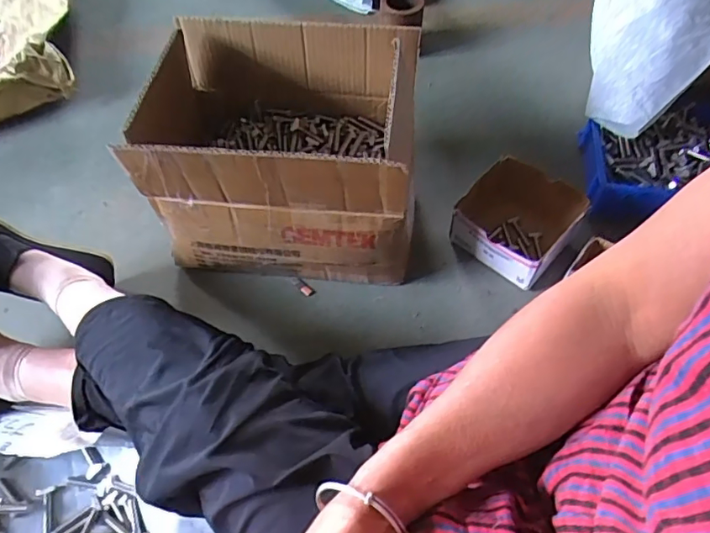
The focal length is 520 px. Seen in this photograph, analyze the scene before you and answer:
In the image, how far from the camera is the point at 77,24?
43.34 inches

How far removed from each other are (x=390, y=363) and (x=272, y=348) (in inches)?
11.17

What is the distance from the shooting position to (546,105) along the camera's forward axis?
0.974 metres

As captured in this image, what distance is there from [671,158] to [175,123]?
76.2 cm

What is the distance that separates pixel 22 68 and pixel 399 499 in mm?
1003

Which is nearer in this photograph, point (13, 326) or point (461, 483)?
point (461, 483)

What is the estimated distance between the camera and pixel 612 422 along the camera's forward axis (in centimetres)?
31.6

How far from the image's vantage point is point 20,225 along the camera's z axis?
2.807 feet

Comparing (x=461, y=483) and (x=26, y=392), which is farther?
(x=26, y=392)

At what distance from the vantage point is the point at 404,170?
1.763 feet

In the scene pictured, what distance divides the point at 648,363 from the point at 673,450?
0.496ft

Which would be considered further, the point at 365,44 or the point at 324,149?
the point at 324,149

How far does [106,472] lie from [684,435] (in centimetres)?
64.1

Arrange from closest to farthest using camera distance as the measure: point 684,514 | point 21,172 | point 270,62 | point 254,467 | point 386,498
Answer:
point 684,514
point 386,498
point 254,467
point 270,62
point 21,172

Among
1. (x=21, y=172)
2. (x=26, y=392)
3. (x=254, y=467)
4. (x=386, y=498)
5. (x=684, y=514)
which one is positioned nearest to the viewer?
(x=684, y=514)

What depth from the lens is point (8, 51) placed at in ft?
3.435

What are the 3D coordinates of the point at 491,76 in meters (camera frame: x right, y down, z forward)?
(0.267, -0.373, 1.014)

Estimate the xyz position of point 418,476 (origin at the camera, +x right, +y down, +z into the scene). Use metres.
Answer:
(0.040, 0.132, 0.325)

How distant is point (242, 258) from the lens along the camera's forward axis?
73.8 centimetres

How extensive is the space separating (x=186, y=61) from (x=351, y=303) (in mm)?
410

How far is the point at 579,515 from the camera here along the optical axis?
0.295m

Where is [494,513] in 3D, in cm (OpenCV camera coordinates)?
(8.9, 15.7, 33.0)

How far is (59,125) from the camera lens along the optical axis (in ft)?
3.103
